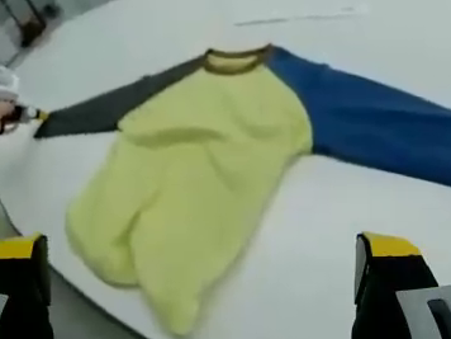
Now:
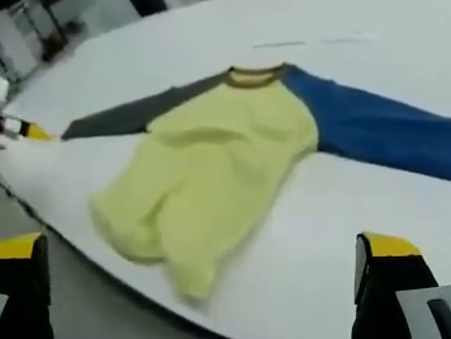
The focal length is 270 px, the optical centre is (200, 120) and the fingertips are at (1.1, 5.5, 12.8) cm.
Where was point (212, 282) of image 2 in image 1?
[196, 313]
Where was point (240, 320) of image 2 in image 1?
out of view
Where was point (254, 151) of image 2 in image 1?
[238, 153]
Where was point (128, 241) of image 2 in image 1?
[101, 265]
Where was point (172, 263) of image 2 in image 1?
[149, 291]
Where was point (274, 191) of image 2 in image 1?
[264, 202]
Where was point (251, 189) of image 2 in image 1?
[237, 200]
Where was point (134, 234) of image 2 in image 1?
[107, 257]
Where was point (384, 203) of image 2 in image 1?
[389, 217]
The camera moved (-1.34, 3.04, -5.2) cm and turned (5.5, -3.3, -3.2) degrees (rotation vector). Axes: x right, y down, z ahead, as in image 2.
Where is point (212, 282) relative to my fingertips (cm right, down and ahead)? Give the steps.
Match in image 1: (196, 313)
Lens distortion: too large to triangulate
Depth ≈ 24.5 cm
Right of the camera ≈ 1.2 cm
Down from the camera ≈ 16.9 cm
From the fingertips = (right, down, depth) - fingertips = (1.2, 16.9, 24.5) - (1.1, 5.5, 12.8) = (0.1, 11.4, 11.7) cm
Is that point where the fingertips would close? no
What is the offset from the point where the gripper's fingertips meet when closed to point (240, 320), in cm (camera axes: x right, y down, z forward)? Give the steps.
Match in image 1: out of view, so can't triangulate
Depth ≈ 20.2 cm
Right of the camera ≈ 3.7 cm
Down from the camera ≈ 18.9 cm
From the fingertips = (right, down, depth) - fingertips = (3.7, 18.9, 20.2) - (1.1, 5.5, 12.8) = (2.6, 13.4, 7.4) cm
Is that point where the fingertips would close? no
